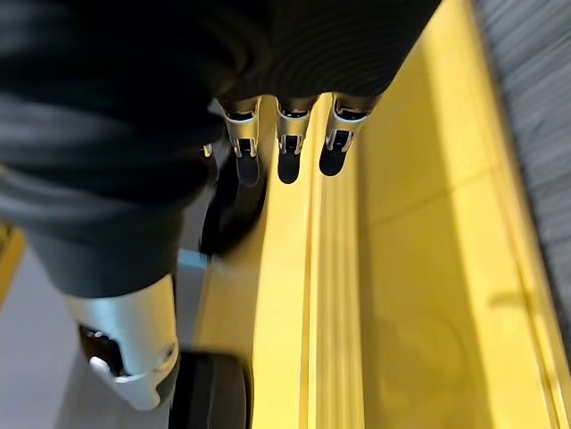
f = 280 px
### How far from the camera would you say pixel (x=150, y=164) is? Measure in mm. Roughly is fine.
61

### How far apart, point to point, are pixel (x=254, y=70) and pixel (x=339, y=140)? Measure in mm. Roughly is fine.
94

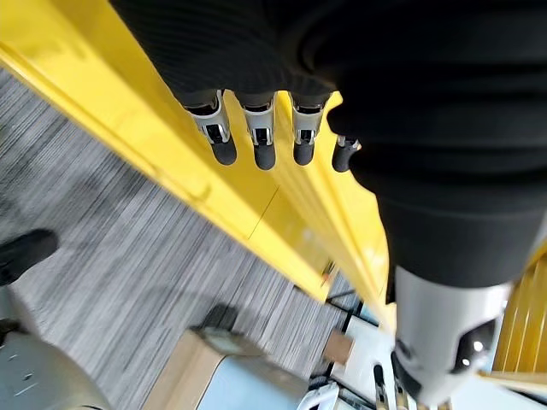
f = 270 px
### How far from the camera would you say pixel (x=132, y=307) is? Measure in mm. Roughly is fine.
721

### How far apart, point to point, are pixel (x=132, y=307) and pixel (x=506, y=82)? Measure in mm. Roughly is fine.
845

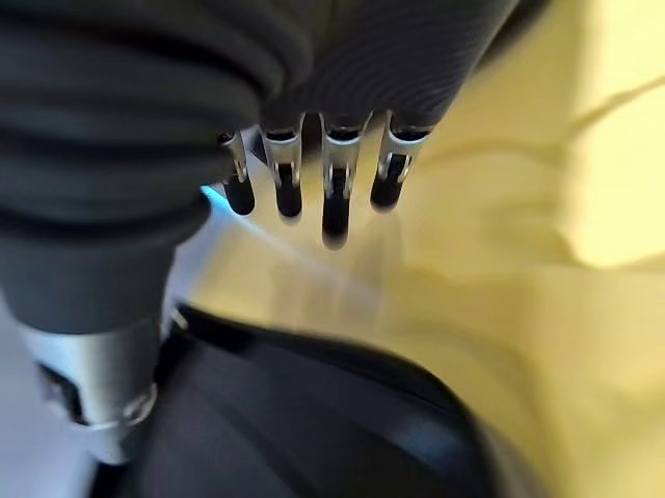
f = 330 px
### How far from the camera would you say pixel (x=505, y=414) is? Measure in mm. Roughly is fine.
196

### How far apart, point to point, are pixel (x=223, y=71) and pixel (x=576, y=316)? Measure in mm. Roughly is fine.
222

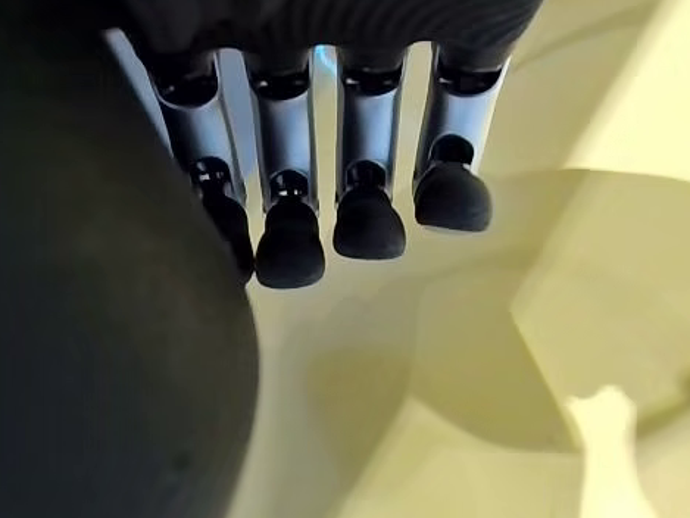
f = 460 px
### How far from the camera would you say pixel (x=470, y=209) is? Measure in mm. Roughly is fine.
121

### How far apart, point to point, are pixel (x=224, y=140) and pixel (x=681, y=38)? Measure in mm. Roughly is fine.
205

